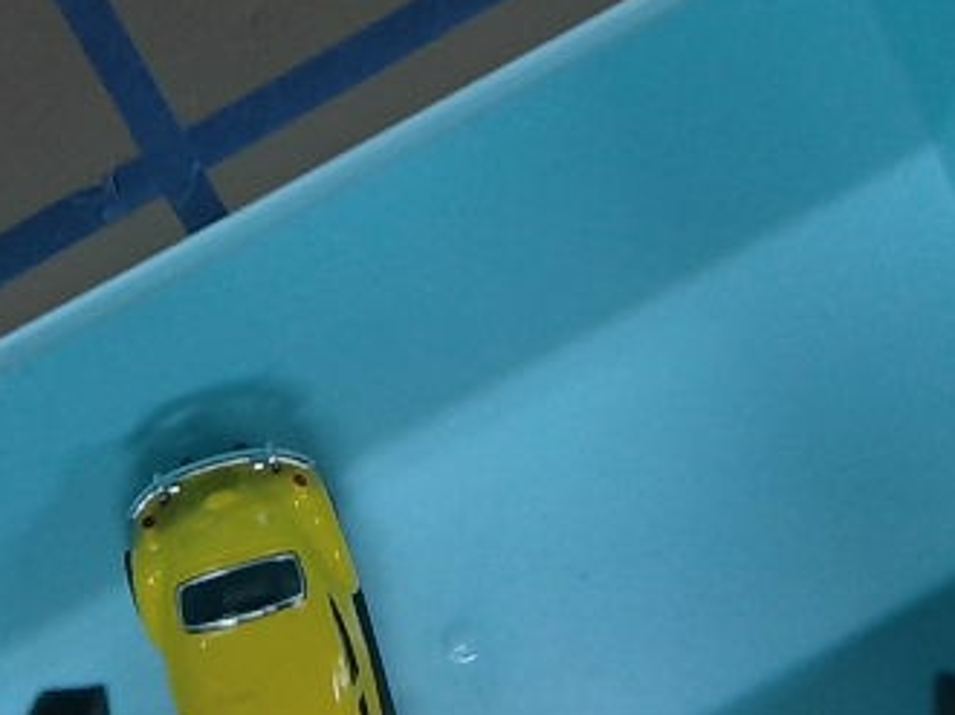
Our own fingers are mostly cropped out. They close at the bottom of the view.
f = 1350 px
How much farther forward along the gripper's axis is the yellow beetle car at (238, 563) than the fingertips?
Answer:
113 millimeters
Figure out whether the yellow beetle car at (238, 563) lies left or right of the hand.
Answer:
Left
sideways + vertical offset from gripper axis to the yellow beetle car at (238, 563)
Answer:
48 millimeters left; 24 millimeters down
